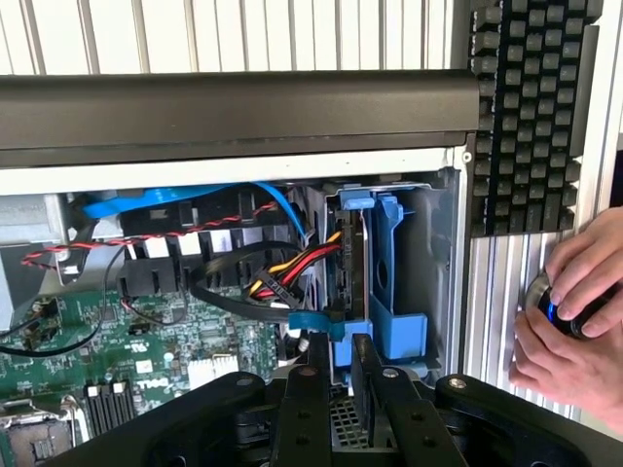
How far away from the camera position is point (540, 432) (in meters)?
0.08

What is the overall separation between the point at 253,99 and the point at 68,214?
105 millimetres

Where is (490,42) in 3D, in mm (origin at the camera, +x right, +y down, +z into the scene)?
(149, -162, 315)

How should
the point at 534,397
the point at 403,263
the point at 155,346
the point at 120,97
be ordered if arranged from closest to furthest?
the point at 120,97
the point at 403,263
the point at 155,346
the point at 534,397

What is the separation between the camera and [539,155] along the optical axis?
352mm

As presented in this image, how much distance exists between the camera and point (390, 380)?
4.04 inches

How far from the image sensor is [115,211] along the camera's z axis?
184 mm

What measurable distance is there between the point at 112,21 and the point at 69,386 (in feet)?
1.03

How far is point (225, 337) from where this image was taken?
35.3 centimetres

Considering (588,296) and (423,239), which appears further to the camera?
(588,296)

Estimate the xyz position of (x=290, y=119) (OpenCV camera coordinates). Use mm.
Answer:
(-9, -53, 171)

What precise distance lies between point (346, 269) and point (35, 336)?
0.939ft

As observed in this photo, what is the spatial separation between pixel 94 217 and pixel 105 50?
19.2 centimetres

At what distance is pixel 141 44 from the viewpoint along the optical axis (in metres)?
0.31

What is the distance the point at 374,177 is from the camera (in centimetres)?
20.4

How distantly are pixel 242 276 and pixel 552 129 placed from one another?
312 millimetres

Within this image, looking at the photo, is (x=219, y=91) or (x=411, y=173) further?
(x=411, y=173)

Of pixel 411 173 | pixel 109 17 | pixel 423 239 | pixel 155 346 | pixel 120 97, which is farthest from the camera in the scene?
pixel 155 346

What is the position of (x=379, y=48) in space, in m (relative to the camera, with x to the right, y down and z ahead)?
(0.061, -0.169, 0.340)

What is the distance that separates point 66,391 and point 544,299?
483 mm

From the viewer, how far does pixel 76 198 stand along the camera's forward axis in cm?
19.5

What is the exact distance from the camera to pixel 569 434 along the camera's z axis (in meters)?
0.08

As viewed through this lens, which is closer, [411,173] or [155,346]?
[411,173]
